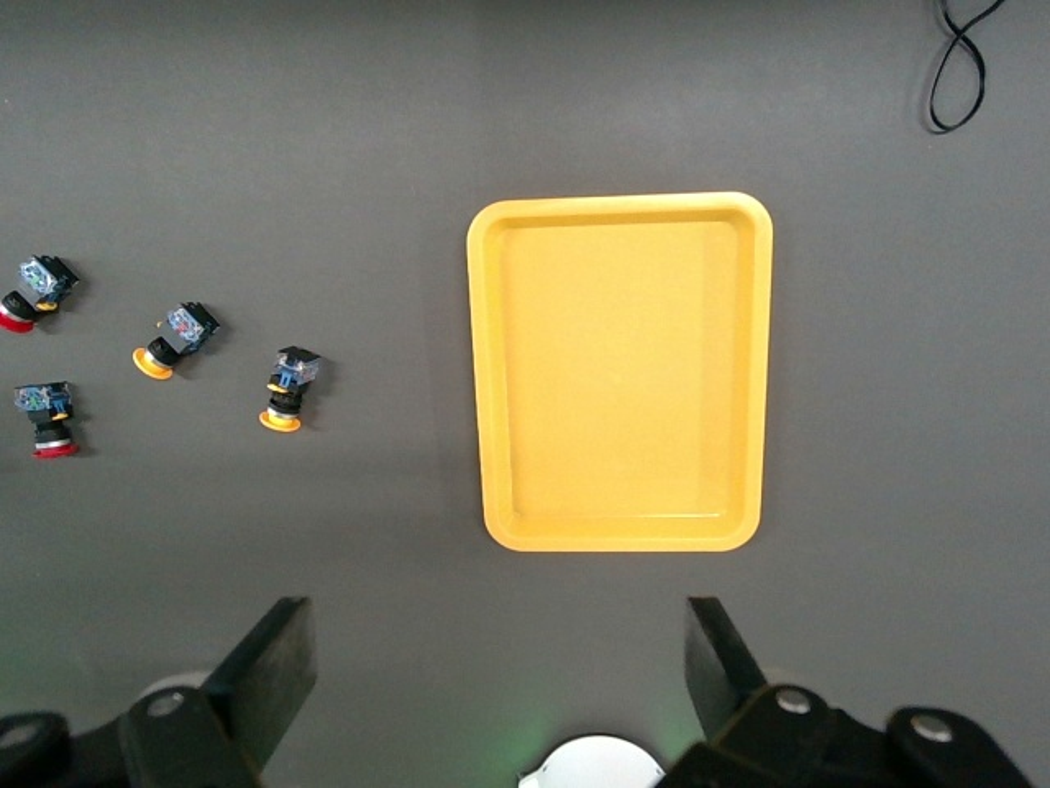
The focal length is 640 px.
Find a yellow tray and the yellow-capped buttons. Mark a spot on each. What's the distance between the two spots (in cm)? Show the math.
Yellow tray: pixel (620, 370), depth: about 60.7 cm
Yellow-capped buttons: pixel (176, 339), depth: about 62.1 cm
Difference across the image: about 43.6 cm
Depth difference = 62.1 - 60.7 = 1.4 cm
Total distance = sqrt(difference across the image^2 + depth difference^2) = sqrt(43.6^2 + 1.4^2) = 43.6 cm
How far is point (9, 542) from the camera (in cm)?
72.3
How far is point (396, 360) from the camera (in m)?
0.628
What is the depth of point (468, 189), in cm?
58.2
